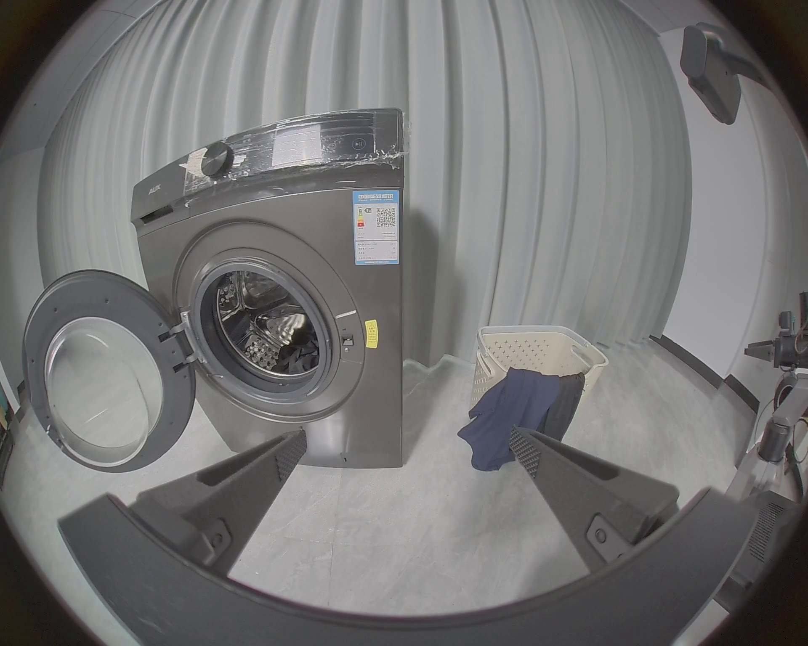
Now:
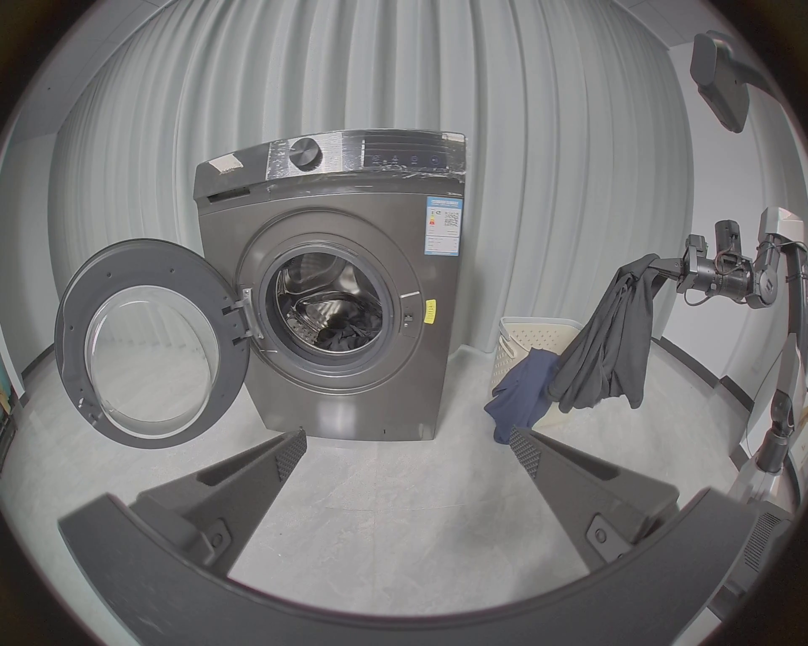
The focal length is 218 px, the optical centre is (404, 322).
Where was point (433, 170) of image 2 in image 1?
[355, 156]
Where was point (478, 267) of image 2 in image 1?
[458, 270]
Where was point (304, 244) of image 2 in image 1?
[226, 262]
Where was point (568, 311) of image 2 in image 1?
[561, 316]
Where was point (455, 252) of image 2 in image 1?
[394, 260]
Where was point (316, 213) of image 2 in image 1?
[234, 226]
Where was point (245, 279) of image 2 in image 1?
[182, 302]
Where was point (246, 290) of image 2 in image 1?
[184, 314]
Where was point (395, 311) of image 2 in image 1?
[332, 334]
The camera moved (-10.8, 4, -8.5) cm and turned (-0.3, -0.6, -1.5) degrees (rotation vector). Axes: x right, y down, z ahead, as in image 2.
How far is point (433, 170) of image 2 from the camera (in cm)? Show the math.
In image 1: (355, 156)
Lens distortion: too large to triangulate
Depth by eye ~ 33.5 cm
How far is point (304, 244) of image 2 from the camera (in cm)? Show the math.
In image 1: (226, 262)
Lens distortion: too large to triangulate
Depth by eye ~ 40.4 cm
